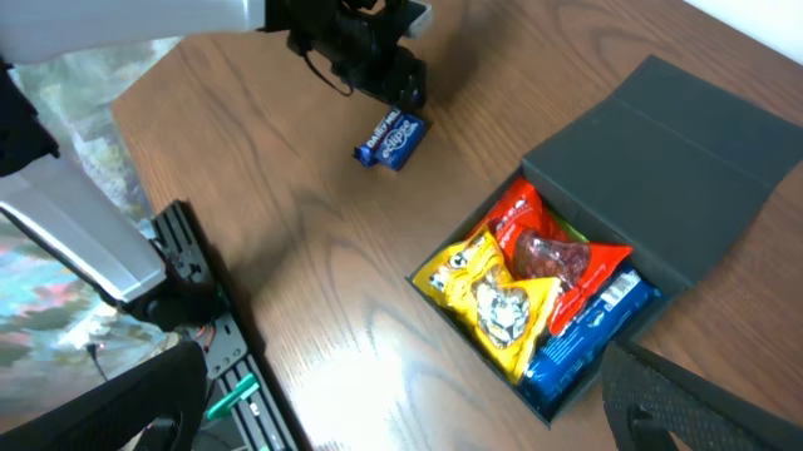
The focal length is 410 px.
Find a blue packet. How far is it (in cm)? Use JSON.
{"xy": [570, 351], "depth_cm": 39.8}
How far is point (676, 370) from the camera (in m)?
0.074
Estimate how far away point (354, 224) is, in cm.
57.8
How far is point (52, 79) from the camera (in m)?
0.788
